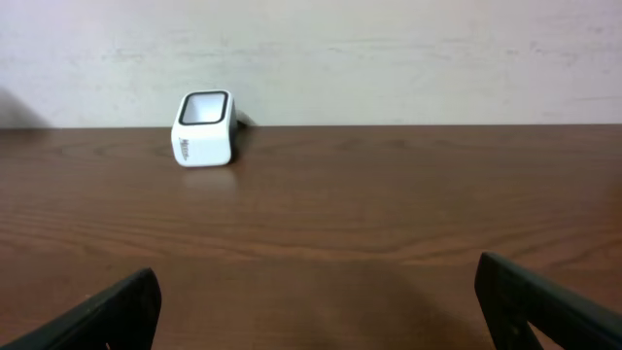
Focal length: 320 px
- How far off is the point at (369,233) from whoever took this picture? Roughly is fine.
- Roughly 0.35 metres
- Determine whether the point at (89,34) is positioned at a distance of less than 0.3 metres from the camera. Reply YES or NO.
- NO
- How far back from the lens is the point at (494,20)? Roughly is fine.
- Roughly 0.49 metres
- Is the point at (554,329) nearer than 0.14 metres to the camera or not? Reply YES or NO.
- YES
